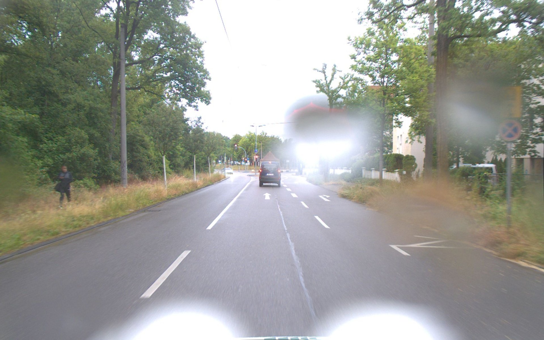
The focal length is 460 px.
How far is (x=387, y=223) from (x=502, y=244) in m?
5.03

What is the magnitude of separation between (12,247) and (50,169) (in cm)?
1980

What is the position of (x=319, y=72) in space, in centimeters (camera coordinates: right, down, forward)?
(434, -914, 4607)

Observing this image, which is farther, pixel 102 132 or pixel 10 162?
pixel 102 132

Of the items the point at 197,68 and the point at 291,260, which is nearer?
the point at 291,260

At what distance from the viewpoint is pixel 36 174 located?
78.2 feet

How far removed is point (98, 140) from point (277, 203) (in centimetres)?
1832

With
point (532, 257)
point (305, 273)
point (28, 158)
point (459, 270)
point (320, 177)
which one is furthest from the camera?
point (320, 177)

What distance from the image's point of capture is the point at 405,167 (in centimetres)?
3426

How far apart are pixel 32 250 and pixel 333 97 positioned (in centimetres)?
3871

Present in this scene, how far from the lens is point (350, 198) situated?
23.4m

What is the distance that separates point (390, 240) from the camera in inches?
410

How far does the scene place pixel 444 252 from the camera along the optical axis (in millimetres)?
8967

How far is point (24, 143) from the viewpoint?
26.3 metres

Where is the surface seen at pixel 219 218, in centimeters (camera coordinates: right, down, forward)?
(-180, 154, 1438)

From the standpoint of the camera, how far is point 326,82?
150ft

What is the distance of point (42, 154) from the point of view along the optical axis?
89.0 feet

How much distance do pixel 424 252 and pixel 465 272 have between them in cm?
166

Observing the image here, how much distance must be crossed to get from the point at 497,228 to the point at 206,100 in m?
30.5

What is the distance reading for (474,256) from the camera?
877 cm

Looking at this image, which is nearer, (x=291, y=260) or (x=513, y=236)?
(x=291, y=260)

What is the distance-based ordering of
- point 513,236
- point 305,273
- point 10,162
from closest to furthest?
point 305,273, point 513,236, point 10,162

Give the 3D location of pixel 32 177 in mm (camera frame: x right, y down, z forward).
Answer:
(-12179, 500, 22817)
